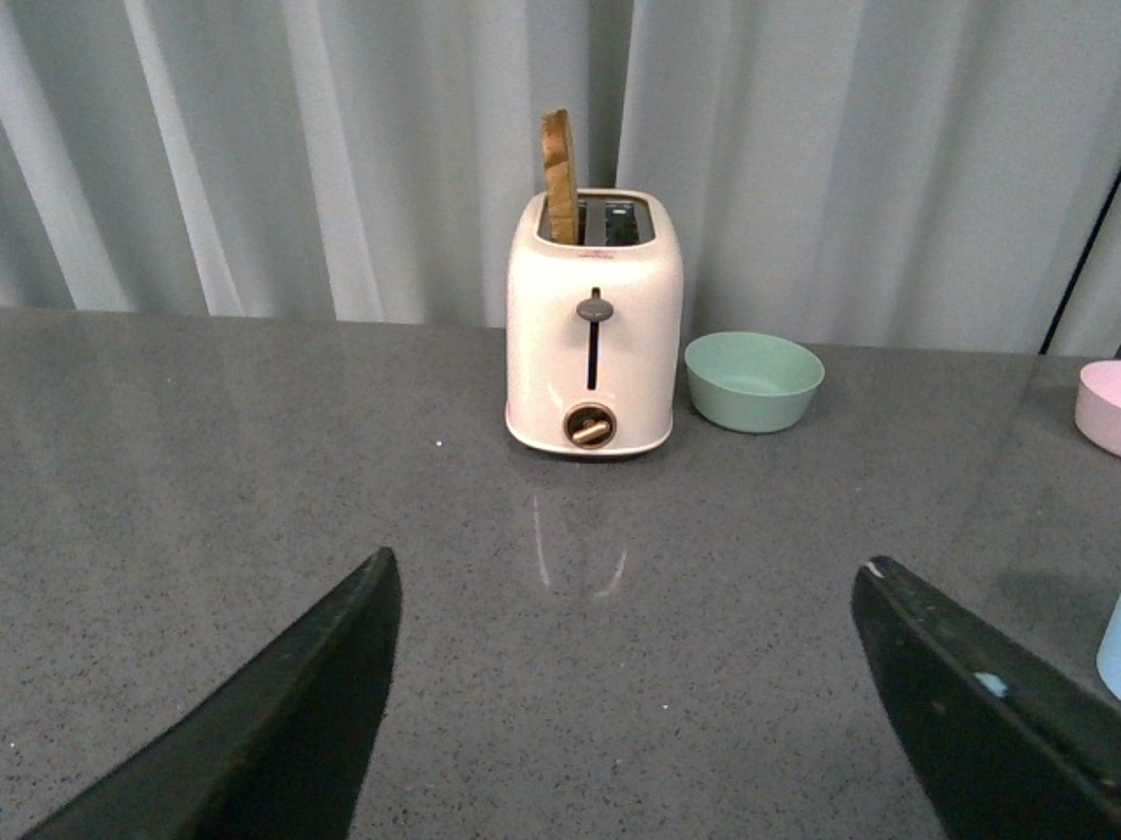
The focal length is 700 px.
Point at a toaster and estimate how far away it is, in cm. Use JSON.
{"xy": [592, 307], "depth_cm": 45.2}
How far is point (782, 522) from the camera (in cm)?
49.7
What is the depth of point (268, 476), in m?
0.531
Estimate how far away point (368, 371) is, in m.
0.682
